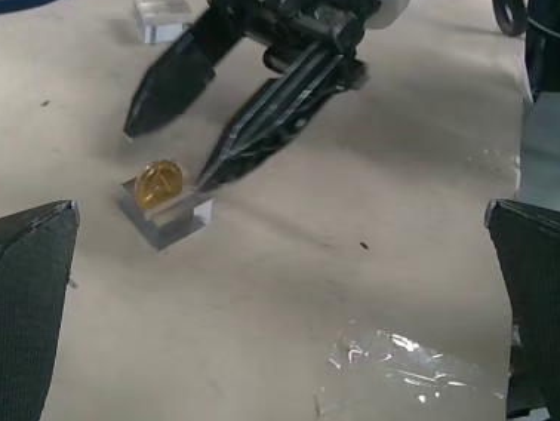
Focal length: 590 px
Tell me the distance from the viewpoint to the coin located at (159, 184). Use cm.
25.0 cm.

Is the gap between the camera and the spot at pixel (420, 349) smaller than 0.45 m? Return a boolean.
True

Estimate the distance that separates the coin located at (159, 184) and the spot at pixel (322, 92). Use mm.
79 mm.

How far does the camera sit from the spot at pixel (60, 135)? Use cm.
28.1 cm.

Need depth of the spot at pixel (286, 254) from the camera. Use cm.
26.2 cm.

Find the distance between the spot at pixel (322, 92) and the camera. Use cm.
23.6 cm.

